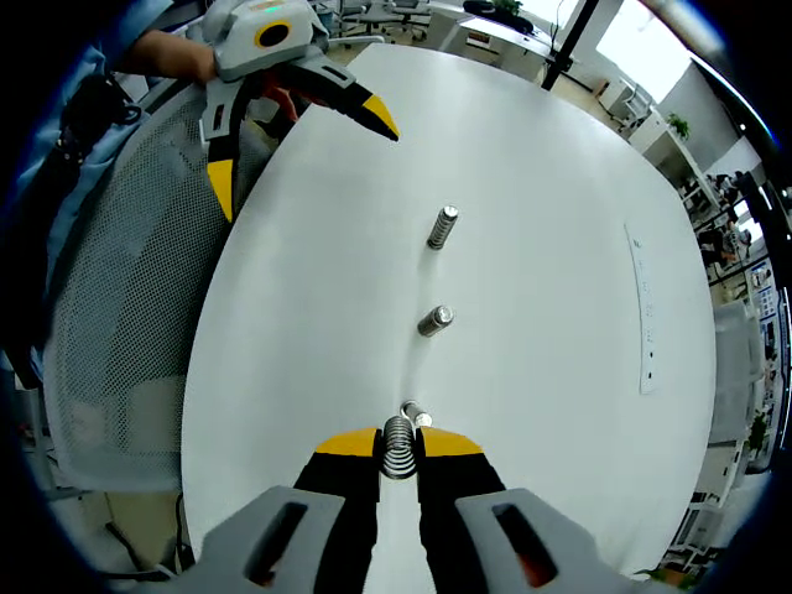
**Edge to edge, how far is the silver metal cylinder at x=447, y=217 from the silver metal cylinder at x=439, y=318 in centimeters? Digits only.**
7.3

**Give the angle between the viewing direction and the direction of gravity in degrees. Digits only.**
18

